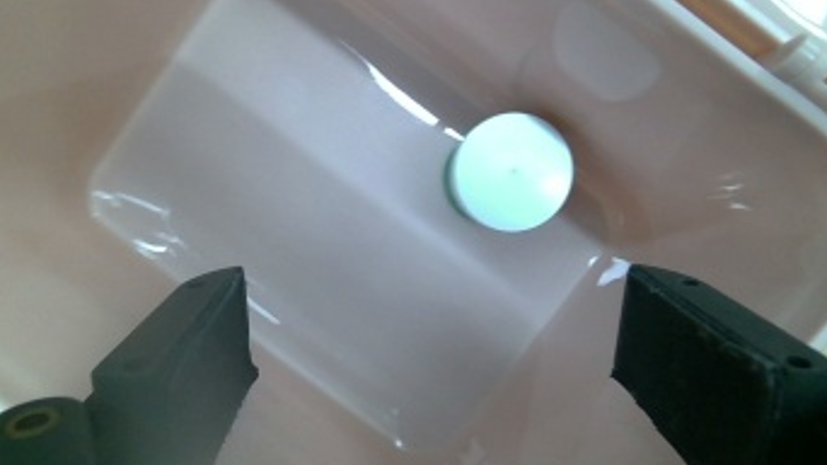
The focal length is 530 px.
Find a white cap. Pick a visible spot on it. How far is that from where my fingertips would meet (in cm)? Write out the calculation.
Where the fingertips would meet: at (427, 296), depth ≈ 11.2 cm
White cap: at (509, 168), depth ≈ 17.5 cm
Forward = object depth - fingertip depth = 17.5 - 11.2 = 6.3 cm
Right of the fingertips ≈ 3.2 cm
Down from the fingertips ≈ -3.9 cm
Distance = √(forward² + right² + down²) = √(6.3² + 3.2² + (-3.9)²) = 8.1 cm
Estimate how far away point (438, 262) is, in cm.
23.5
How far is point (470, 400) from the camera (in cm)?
24.1
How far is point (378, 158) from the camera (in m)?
0.232
